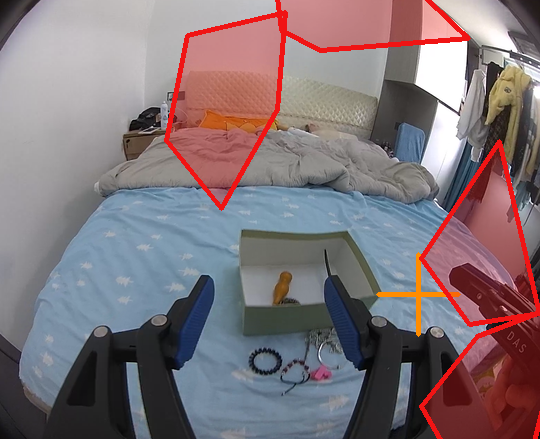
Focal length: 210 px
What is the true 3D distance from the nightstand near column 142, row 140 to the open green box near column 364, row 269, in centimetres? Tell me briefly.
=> I'd say 163 cm.
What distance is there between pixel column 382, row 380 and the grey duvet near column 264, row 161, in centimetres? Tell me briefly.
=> It's about 89 cm.
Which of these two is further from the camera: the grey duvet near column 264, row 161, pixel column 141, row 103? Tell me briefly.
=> That's pixel column 141, row 103.
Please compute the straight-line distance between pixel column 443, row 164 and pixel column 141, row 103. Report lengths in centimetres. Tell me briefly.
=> Around 302 cm, point to point.
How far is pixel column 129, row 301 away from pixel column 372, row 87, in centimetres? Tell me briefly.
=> My estimate is 232 cm.
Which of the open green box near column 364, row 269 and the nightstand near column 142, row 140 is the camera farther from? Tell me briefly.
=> The nightstand, I'd say.
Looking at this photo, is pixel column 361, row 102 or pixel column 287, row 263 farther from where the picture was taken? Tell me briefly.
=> Probably pixel column 361, row 102.
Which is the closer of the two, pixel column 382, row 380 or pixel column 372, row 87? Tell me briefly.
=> Pixel column 382, row 380 is nearer.
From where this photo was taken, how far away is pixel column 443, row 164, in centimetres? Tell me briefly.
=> I'd say 163 cm.
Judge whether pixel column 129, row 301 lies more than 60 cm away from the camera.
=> no
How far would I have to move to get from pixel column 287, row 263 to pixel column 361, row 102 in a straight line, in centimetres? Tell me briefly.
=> Estimated: 186 cm.
